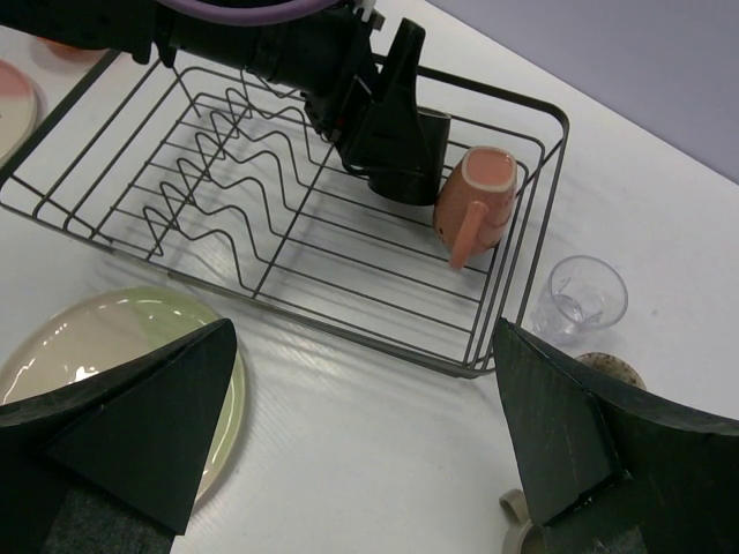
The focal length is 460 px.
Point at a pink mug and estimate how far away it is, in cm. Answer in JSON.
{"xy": [473, 210], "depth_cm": 35.8}
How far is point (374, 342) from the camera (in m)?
0.401
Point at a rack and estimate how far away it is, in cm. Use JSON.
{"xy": [216, 189], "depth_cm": 47.0}
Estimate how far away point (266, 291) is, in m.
0.426
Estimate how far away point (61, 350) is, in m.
0.392
